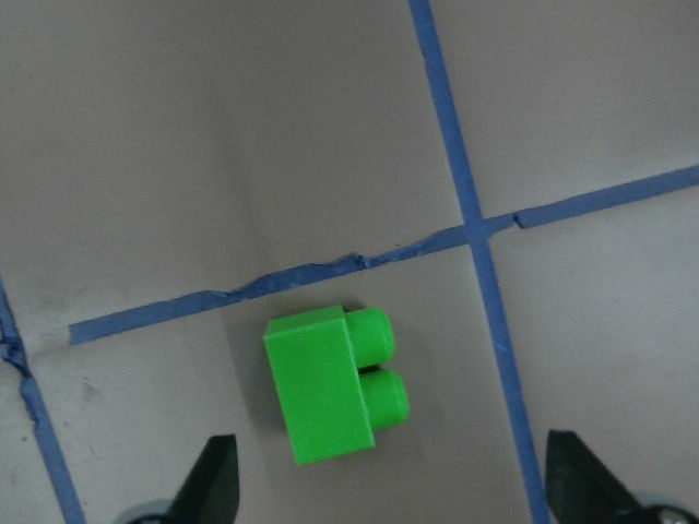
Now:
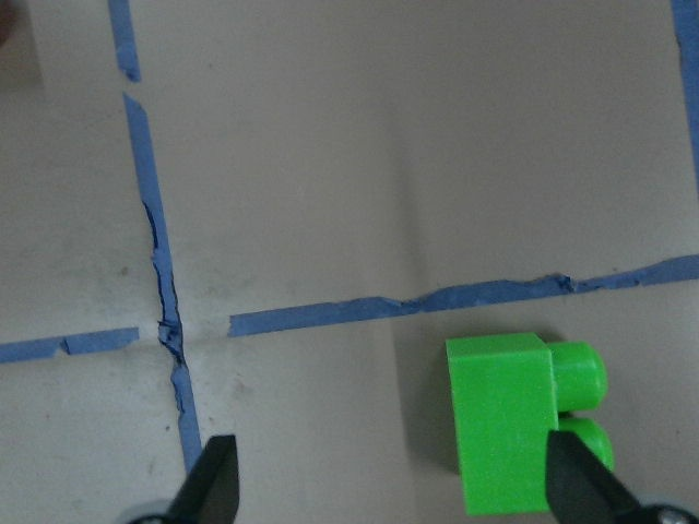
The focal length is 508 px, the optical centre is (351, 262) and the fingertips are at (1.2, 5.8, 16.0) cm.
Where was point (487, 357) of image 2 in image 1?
[294, 331]
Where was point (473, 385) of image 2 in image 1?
[287, 356]
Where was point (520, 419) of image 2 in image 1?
[328, 378]
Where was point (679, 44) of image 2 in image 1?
[424, 54]
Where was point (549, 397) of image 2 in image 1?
[348, 357]
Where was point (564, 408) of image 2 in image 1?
[364, 364]
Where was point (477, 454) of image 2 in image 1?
[298, 412]
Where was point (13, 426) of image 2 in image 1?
out of view
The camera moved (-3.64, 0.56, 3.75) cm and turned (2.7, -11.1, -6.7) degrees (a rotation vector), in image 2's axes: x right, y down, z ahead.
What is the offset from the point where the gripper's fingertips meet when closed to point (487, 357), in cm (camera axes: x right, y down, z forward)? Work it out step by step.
Match in image 1: (294, 331)
Lens distortion: small
With the camera's turn undone = (294, 331) rotated by (-2.7, 11.1, 6.7) degrees = (383, 354)
Shift in x = 383 − 487 = -104 px
Pixels from centre = 383 − 351 = 32 px
Depth = (focal length × move right − pixels from centre × move ahead) / shift = (508 × (-3.64) − 32 × 3.75) / (-104) = (-1849.12 − 120) / (-104) = -1969.12 / (-104) = 18.9 cm
Right of the camera = (x − centre x) × depth / focal length = (487 − 351) × 18.9 / 508 = 5.1 cm
Down from the camera = (y − centre y) × depth / focal length = (357 − 262) × 18.9 / 508 = 3.5 cm
From the fingertips = (right, down, depth) − fingertips = (5.1, 3.5, 18.9) − (1.2, 5.8, 16.0) = (3.9, -2.3, 2.9) cm
Between the fingers? no
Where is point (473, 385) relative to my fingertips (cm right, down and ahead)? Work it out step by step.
Match in image 1: (287, 356)
Lens distortion: small
With the camera's turn undone = (287, 356) rotated by (-2.7, 11.1, 6.7) degrees = (373, 378)
Shift in x = 373 − 473 = -100 px
Pixels from centre = 373 − 351 = 22 px
Depth = (focal length × move right − pixels from centre × move ahead) / shift = (508 × (-3.64) − 22 × 3.75) / (-100) = (-1849.12 − 82.5) / (-100) = -1931.62 / (-100) = 19.3 cm
Right of the camera = (x − centre x) × depth / focal length = (473 − 351) × 19.3 / 508 = 4.6 cm
Down from the camera = (y − centre y) × depth / focal length = (385 − 262) × 19.3 / 508 = 4.7 cm
From the fingertips = (right, down, depth) − fingertips = (4.6, 4.7, 19.3) − (1.2, 5.8, 16.0) = (3.4, -1.1, 3.3) cm
Between the fingers? no
